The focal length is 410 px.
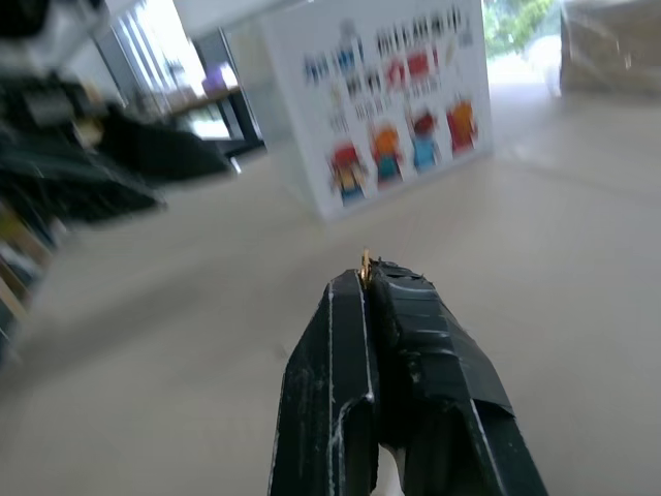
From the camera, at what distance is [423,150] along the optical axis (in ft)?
0.999

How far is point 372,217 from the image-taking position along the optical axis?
280mm

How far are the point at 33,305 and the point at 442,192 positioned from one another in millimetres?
328

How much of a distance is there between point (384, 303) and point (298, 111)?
0.228m

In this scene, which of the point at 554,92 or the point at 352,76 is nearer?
the point at 352,76

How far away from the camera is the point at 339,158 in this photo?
29.2cm

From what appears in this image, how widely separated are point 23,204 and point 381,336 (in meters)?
0.145

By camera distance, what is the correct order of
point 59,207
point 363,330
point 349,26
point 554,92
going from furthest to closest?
point 554,92, point 349,26, point 59,207, point 363,330

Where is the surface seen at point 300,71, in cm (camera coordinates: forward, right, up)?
(26.6, -1.6, 11.5)

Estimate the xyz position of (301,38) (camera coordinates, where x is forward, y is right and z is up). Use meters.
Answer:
(0.258, -0.015, 0.133)

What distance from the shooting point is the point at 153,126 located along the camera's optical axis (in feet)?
0.647

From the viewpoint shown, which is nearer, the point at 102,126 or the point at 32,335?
the point at 102,126

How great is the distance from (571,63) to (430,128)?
0.777ft

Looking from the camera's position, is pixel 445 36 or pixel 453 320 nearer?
pixel 453 320

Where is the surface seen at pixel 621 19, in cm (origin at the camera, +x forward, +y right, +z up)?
(37.0, 27.1, 20.9)

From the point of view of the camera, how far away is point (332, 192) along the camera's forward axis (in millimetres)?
300

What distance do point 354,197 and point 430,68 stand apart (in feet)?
0.341

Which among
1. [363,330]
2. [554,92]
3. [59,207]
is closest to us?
[363,330]

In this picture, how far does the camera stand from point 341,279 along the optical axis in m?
0.085

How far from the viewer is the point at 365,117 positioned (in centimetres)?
28.4

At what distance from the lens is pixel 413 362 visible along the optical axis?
0.200 ft

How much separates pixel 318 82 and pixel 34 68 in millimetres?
159

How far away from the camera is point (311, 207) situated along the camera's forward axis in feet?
1.045
